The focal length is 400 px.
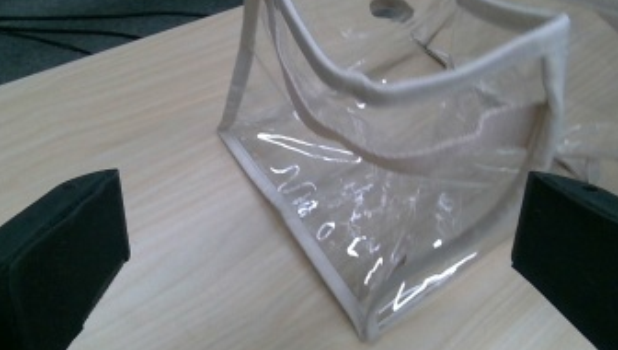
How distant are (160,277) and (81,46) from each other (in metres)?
1.276

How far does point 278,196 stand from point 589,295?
251mm

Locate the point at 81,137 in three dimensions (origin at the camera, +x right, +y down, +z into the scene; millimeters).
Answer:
(-191, -32, 320)

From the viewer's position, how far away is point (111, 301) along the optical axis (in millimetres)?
254

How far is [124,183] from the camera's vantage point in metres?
0.302

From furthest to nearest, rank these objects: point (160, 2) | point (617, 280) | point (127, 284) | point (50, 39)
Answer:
point (160, 2), point (50, 39), point (127, 284), point (617, 280)

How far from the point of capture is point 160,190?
0.993 ft

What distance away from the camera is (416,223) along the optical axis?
1.038ft

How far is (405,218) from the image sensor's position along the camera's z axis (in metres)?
0.318

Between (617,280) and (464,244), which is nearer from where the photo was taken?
(617,280)

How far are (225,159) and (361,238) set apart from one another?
0.413 feet

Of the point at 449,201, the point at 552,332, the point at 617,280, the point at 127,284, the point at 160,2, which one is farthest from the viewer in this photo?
the point at 160,2

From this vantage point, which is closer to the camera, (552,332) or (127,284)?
(127,284)

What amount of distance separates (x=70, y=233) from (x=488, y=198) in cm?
33.2

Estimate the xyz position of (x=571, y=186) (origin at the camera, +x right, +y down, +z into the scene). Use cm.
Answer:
(4.9, 0.2, 7.8)

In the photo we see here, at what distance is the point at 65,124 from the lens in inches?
12.77

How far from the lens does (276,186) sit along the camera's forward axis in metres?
0.318

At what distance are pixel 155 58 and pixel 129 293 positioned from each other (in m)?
0.231

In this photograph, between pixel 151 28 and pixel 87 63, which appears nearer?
pixel 87 63

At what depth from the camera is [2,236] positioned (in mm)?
58

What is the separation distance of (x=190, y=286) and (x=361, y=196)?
5.77 inches

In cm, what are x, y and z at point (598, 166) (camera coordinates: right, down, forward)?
(25.9, -0.8, 37.3)

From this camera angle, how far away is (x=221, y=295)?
0.875 ft
